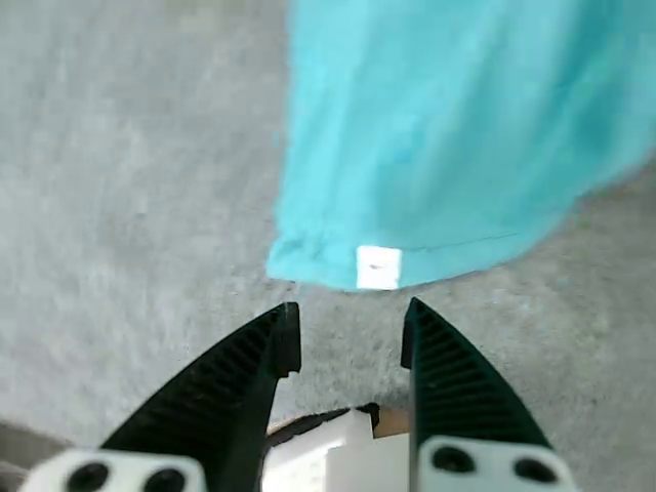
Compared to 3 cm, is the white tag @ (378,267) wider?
no
